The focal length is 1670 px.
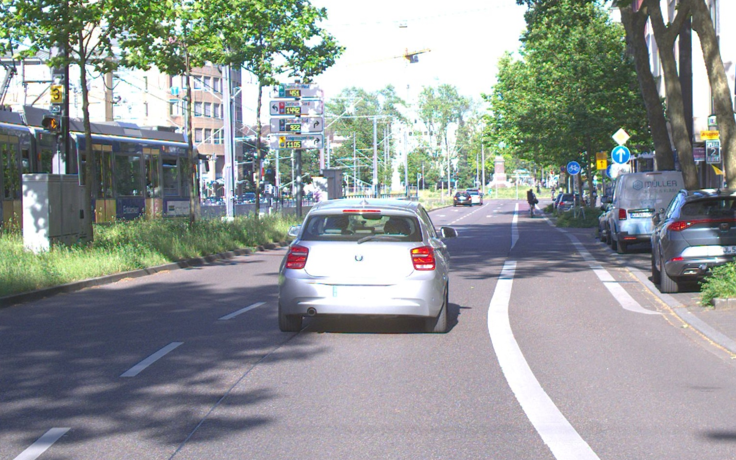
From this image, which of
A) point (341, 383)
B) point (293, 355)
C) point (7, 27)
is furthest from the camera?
point (7, 27)

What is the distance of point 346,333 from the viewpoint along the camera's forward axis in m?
17.1

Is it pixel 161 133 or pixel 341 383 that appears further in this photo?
pixel 161 133

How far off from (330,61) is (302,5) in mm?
2051

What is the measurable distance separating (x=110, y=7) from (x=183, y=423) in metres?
20.1

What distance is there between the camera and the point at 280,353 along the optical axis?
15.3 meters

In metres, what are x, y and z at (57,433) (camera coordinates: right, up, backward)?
(-1.90, -1.24, -10.28)

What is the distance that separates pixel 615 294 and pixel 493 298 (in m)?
2.16

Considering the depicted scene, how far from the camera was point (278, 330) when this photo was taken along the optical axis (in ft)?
57.8

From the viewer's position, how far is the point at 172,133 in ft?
167

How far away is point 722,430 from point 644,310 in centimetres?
1071

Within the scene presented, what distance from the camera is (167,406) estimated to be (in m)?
11.6

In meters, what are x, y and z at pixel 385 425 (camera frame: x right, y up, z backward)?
(0.11, -1.26, -10.90)

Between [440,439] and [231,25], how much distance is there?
3154 centimetres

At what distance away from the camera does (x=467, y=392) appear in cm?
1249

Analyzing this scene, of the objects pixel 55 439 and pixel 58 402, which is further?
pixel 58 402

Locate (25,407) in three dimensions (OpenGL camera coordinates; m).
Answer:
(-2.34, -1.20, -11.49)

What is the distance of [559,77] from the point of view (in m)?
75.4

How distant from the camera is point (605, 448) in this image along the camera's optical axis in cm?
999

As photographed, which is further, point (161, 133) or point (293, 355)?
point (161, 133)

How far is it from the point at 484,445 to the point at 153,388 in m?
3.48

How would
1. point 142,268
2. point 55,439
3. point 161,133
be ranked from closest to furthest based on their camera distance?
1. point 55,439
2. point 142,268
3. point 161,133

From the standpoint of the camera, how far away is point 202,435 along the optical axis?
1020 cm
